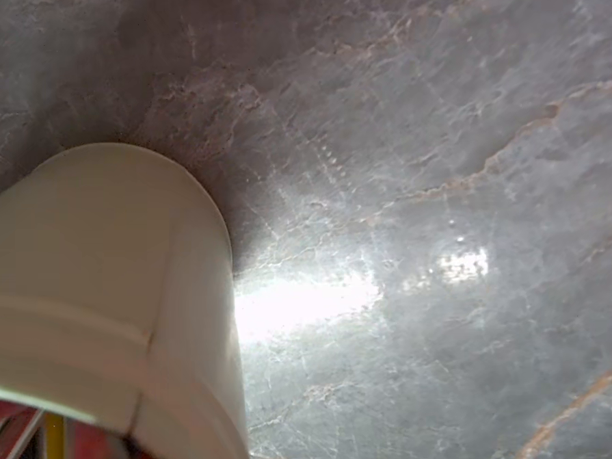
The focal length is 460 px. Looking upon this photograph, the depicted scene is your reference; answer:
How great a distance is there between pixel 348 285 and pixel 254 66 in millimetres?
100

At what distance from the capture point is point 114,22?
7.37 inches

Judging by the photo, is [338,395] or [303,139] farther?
[338,395]

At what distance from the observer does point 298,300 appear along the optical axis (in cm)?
22.4

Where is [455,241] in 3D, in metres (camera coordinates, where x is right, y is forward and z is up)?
(0.063, 0.210, -0.005)

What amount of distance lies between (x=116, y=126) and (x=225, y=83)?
54 millimetres

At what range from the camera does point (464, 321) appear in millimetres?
222

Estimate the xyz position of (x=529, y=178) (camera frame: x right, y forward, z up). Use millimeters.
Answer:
(88, 200, 18)

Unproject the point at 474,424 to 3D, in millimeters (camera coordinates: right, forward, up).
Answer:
(84, 241, -93)

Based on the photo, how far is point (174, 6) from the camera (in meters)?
0.185

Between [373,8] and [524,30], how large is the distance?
55mm

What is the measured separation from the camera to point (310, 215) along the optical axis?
8.26 inches

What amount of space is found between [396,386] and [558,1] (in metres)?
0.164

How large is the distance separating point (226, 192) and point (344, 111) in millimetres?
61

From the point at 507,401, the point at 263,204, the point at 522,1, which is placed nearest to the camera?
the point at 522,1

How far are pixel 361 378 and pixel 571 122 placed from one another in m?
0.137

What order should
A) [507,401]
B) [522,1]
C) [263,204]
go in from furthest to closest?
[507,401], [263,204], [522,1]

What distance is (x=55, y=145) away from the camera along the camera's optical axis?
20.5cm

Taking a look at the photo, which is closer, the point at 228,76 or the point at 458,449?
the point at 228,76

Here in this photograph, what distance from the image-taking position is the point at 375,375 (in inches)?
9.24

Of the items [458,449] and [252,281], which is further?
[458,449]

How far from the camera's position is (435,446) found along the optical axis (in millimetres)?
246

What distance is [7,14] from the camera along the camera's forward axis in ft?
0.616
